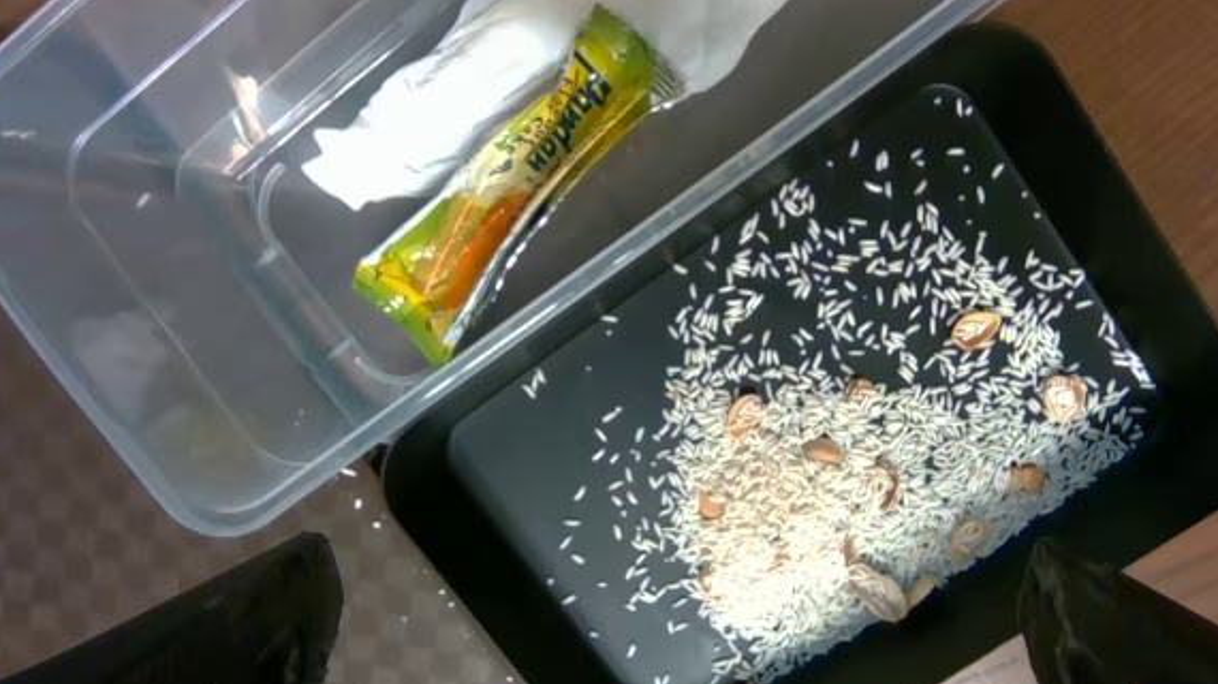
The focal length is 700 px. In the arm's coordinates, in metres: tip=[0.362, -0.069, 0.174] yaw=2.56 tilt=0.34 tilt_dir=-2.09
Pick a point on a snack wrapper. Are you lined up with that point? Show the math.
Snack wrapper: pixel (428, 274)
Where the gripper would land: (683, 394)
Error right in the picture ≈ -0.092 m
Error up in the picture ≈ 0.046 m
Picture right, in the arm's axes = (cos(yaw), sin(yaw)) = (cos(2.56), sin(2.56)) = (-0.836, 0.549)
Picture up, in the arm's axes = (-sin(yaw), cos(yaw)) = (-0.549, -0.836)
Move = error right × picture right + error up × picture up = -0.092 × (-0.836, 0.549) + 0.046 × (-0.549, -0.836) = (0.052, -0.089) m
New position = tip + move = (0.362, -0.069) + (0.052, -0.089) = (0.414, -0.158) m
Length of the move = √(0.052² + (-0.089)²) = 0.103 m
Lined up (within 0.02 m)? 0.103 ≥ 0.02, so no
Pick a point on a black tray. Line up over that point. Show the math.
Black tray: pixel (1201, 458)
Where the gripper would land: (683, 394)
Error right in the picture ≈ 0.197 m
Error up in the picture ≈ -0.020 m
Picture right, in the arm's axes = (cos(yaw), sin(yaw)) = (cos(2.56), sin(2.56)) = (-0.836, 0.549)
Picture up, in the arm's axes = (-sin(yaw), cos(yaw)) = (-0.549, -0.836)
Move = error right × picture right + error up × picture up = 0.197 × (-0.836, 0.549) + (-0.020) × (-0.549, -0.836) = (-0.154, 0.125) m
New position = tip + move = (0.362, -0.069) + (-0.154, 0.125) = (0.208, 0.056) m
Length of the move = √((-0.154)² + 0.125²) = 0.198 m
Lined up to begin with (within 0.02 m)? 0.198 ≥ 0.02, so no
